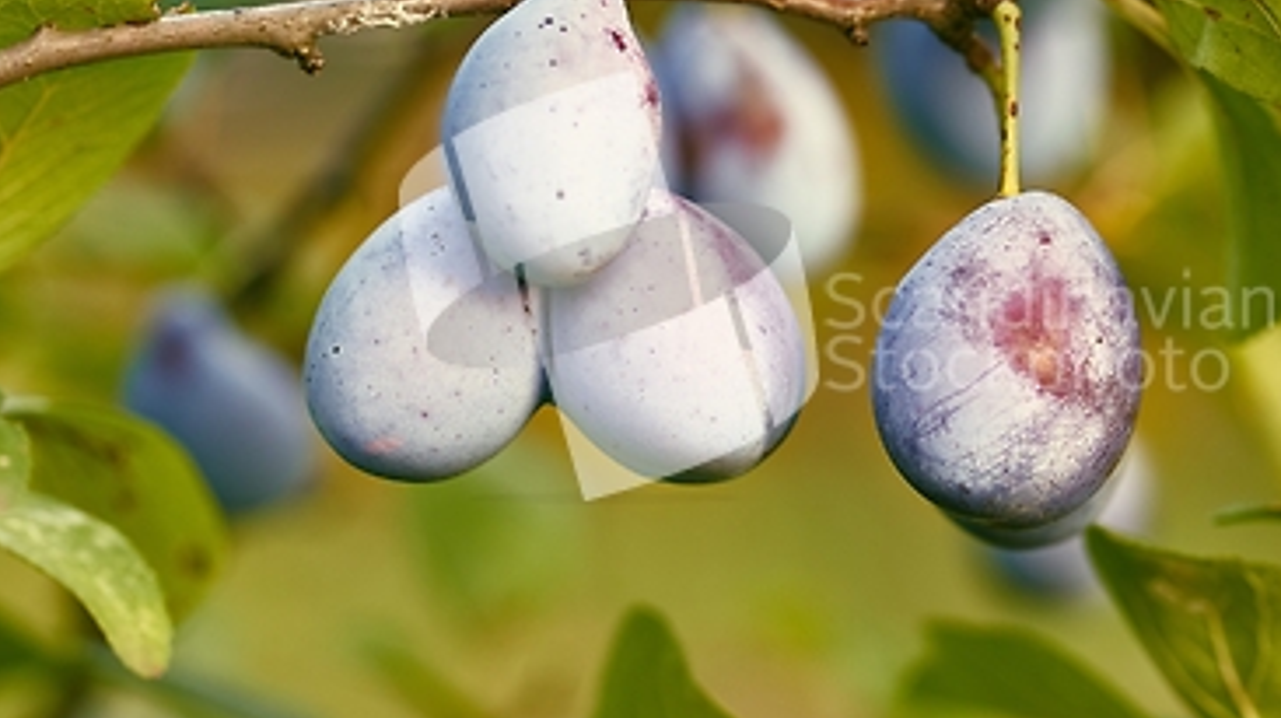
* **distance from camera to the blue plum with waxy bloom located at (222, 401):** 604 millimeters
* **the plum located at (1009, 373) span across:** 32 millimeters
* **distance from camera to the plum located at (1009, 373):** 357 millimeters
* **width across the cluster of plum located at (565, 278):** 66 millimeters
* **gripper opening for the blue plum with waxy bloom located at (222, 401):** 27 millimeters
* **dist the plum stem located at (1009, 96) to the cluster of plum located at (565, 278):** 62 millimeters
